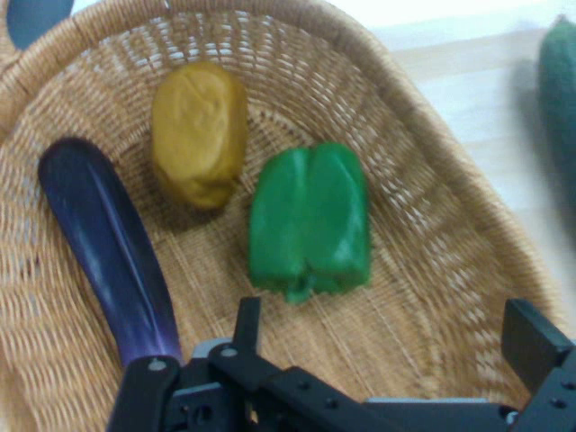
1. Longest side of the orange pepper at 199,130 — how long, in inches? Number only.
3
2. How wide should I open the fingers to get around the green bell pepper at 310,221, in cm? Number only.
6
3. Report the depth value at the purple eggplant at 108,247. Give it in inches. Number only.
12
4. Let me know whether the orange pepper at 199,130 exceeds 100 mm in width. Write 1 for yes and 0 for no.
0
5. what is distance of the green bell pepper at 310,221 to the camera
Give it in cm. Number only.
27
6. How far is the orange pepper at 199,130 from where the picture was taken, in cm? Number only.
30
